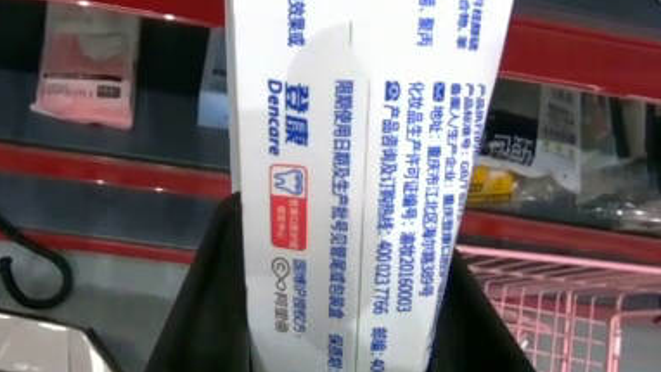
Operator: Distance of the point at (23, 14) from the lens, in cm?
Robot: 69.8 cm
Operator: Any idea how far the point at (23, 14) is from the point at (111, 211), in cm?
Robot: 43.5 cm
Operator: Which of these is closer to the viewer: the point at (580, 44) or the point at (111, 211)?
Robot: the point at (580, 44)
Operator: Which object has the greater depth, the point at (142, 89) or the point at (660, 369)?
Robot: the point at (660, 369)
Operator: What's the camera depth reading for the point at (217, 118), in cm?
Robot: 70.7 cm
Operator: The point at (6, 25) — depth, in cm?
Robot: 68.9 cm
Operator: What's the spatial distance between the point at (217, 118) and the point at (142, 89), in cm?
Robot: 10.5 cm
